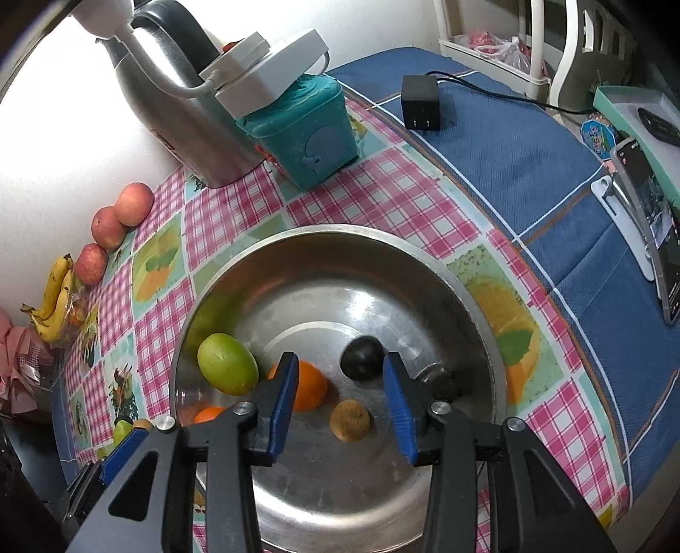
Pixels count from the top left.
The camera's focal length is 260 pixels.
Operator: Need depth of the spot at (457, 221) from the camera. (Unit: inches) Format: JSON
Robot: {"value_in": 7.1}
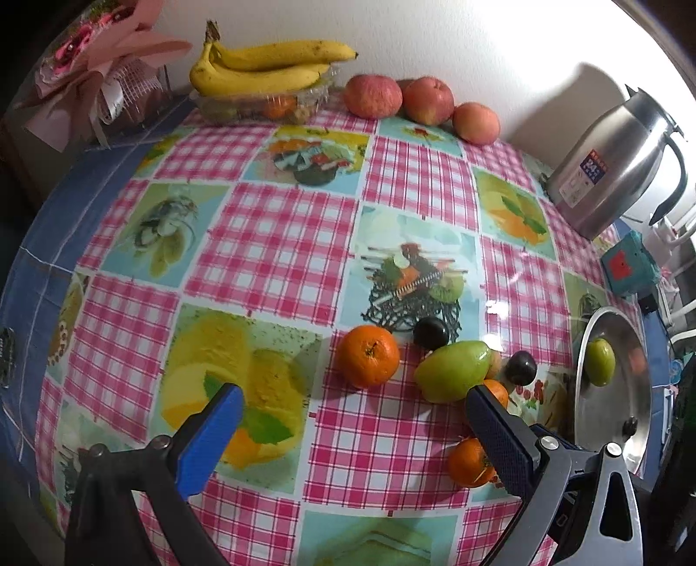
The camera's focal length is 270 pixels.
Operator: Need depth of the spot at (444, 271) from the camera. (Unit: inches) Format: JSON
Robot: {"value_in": 8.7}
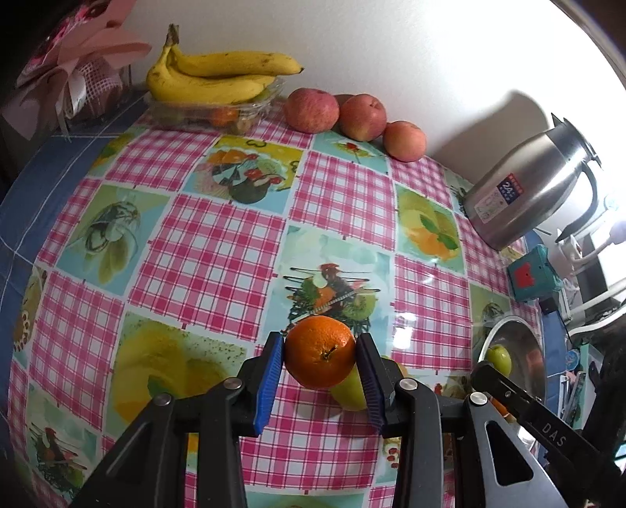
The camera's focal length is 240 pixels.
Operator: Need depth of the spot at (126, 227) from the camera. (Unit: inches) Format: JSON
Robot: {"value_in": 7.3}
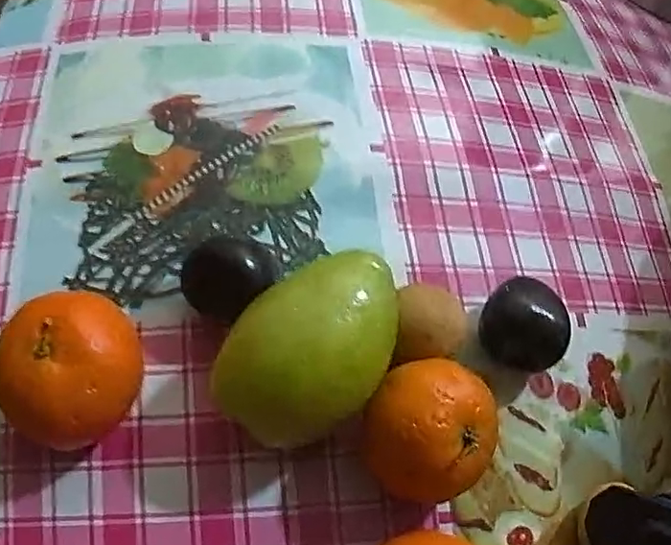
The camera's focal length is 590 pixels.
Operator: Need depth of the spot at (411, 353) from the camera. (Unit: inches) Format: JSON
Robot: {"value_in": 6.1}
